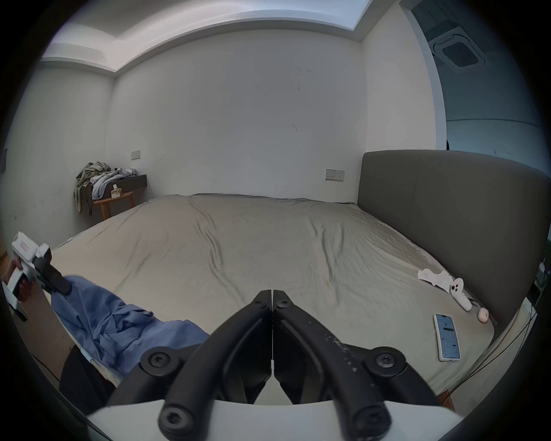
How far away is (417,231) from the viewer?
622mm

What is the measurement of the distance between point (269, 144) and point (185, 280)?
1.26 m

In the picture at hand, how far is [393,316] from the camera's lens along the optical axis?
289mm

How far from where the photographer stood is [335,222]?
36.33 inches

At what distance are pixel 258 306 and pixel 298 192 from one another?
1432 millimetres

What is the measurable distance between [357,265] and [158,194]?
194.1 centimetres

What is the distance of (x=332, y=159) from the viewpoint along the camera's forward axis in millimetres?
1342

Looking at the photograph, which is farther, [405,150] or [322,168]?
[322,168]

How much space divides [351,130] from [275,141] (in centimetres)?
72.0

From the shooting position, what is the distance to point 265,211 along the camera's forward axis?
1054mm

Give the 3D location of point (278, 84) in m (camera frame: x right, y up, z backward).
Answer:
(0.022, 1.220, -1.121)

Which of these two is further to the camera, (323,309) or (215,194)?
(215,194)

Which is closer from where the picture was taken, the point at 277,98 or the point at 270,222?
the point at 270,222

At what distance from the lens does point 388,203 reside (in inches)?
35.81

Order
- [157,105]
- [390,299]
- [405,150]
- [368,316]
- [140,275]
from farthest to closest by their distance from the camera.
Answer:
[157,105], [405,150], [140,275], [390,299], [368,316]

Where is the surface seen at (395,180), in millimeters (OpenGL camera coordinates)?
(749, 252, -817)

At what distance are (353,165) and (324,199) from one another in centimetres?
43.1

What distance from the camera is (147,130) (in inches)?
49.18

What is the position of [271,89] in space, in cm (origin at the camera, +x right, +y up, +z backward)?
(-3.9, 116.8, -114.2)

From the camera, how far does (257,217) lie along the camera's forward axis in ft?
3.10

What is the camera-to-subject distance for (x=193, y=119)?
1.24 m

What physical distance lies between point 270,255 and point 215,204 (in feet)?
2.60

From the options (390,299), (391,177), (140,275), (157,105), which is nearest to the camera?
(390,299)
